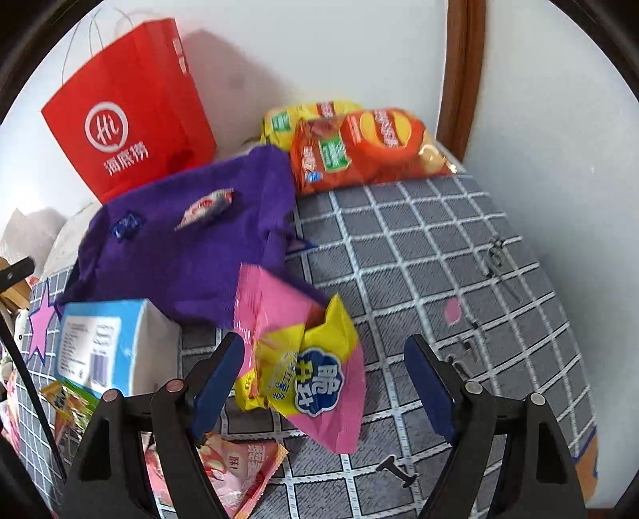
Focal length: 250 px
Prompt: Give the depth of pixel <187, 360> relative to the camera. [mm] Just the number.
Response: 180

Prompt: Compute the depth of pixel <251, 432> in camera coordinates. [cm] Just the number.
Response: 14.4

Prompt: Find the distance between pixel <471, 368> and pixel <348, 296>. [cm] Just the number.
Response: 11.7

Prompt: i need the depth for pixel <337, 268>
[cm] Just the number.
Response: 21.4

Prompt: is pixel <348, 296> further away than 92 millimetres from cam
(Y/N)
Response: Y.

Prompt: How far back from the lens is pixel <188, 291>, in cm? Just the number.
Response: 21.3

